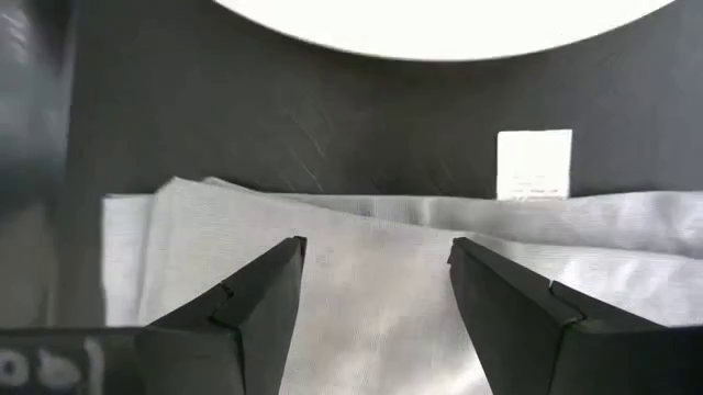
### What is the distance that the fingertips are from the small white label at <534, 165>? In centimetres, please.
Approximately 6.5 centimetres.

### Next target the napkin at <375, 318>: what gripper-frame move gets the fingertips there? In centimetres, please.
0.2 centimetres left; 2.9 centimetres down; 0.8 centimetres forward.

